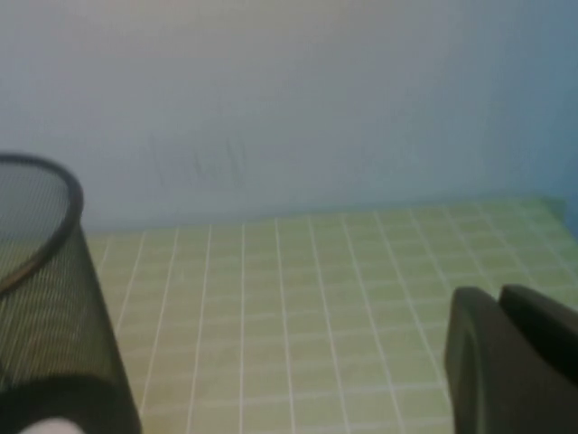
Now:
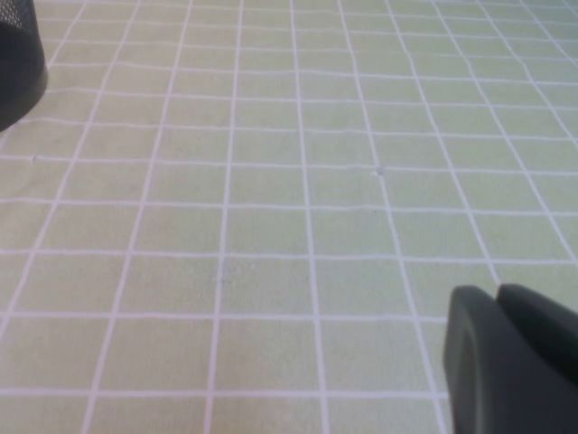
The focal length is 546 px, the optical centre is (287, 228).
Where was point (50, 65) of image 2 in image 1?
[141, 413]
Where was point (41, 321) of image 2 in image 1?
out of view
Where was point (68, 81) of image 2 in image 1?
out of view
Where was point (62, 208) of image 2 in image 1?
out of view
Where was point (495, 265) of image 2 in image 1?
out of view
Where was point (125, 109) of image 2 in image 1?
out of view
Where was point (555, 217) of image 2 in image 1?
out of view
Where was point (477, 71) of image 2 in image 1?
hidden
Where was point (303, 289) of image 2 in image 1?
out of view
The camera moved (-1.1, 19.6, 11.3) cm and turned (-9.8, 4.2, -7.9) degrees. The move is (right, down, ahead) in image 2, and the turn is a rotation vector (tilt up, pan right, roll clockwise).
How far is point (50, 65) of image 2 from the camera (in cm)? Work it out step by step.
Match in image 1: (141, 413)
Lens distortion: small
Corrected for the turn = (141, 413) rotated by (9.8, -4.2, 7.9) degrees = (86, 293)
Disparity in y = 293 - 65 = 228 px
Pixels from centre = 293 - 228 = 65 px
Depth = (focal length * move down - pixels from centre * move ahead) / disparity = (546 * 19.6 - 65 * 11.3) / 228 = (10701.6 - 734.5) / 228 = 9967.1 / 228 = 43.7 cm
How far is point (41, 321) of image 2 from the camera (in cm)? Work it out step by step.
Match in image 1: out of view, so can't triangulate
Estimated depth ≈ 26.8 cm
